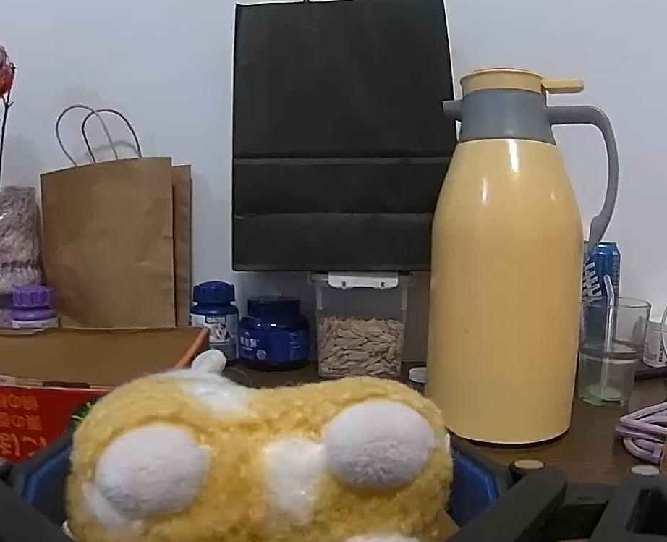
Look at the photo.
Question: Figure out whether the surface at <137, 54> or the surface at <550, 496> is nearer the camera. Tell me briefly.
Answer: Closer: the surface at <550, 496>

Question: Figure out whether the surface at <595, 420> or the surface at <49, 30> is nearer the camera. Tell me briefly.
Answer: Closer: the surface at <595, 420>

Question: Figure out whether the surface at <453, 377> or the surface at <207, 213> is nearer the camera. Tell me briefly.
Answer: Closer: the surface at <453, 377>

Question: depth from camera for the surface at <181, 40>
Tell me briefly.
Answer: I'd say 68.0 centimetres.

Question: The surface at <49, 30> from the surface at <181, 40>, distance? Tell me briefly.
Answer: Estimated: 22.3 centimetres.

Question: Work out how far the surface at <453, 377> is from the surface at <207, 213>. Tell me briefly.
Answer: 41.2 centimetres or so.

